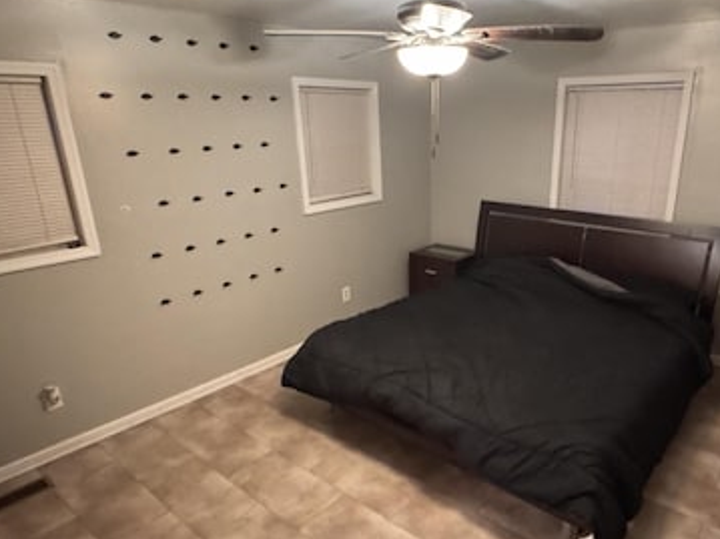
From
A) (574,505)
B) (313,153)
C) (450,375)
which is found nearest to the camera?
(574,505)

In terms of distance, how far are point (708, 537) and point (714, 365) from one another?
68.1 inches

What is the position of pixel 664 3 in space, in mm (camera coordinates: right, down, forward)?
(1621, -1405, 2530)

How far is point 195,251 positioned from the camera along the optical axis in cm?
331

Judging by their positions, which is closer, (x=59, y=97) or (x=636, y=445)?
(x=636, y=445)

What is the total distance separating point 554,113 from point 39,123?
10.6ft

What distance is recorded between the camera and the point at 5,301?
269 centimetres

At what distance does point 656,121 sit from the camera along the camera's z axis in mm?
3290

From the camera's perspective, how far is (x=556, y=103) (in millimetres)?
3693

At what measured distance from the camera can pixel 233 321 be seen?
357 centimetres

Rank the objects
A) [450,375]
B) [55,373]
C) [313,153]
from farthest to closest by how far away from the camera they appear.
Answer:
1. [313,153]
2. [55,373]
3. [450,375]

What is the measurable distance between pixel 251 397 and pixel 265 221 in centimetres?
119

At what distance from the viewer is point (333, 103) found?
3.90 meters

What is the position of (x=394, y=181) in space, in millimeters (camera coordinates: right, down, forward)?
(326, -745, 4354)

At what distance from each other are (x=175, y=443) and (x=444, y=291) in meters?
1.91

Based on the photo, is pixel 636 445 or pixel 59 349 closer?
pixel 636 445

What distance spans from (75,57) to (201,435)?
2078mm

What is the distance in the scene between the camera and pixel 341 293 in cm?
419

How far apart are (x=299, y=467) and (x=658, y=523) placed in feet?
5.71

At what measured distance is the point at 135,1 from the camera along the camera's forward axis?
2806 millimetres

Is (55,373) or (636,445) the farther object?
(55,373)

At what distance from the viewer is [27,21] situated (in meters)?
2.57

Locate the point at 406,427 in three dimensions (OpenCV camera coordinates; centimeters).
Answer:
(24, 79, 246)
